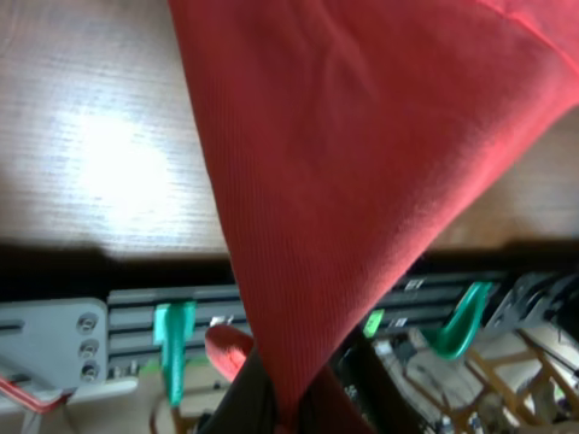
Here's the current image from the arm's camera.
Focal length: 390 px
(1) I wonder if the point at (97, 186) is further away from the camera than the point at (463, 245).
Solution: Nope
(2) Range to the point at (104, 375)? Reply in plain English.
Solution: It's about 0.217 metres away.
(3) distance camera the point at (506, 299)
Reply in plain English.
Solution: Close to 0.329 metres.
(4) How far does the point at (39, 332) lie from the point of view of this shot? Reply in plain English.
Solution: Depth: 0.186 metres.
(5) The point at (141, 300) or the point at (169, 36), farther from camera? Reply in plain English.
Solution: The point at (141, 300) is further away.
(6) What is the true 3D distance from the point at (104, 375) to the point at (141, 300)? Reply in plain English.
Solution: 0.049 metres
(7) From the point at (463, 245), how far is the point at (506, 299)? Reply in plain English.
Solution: 0.066 metres or so.
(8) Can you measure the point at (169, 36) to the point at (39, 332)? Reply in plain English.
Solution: It comes to 0.151 metres.
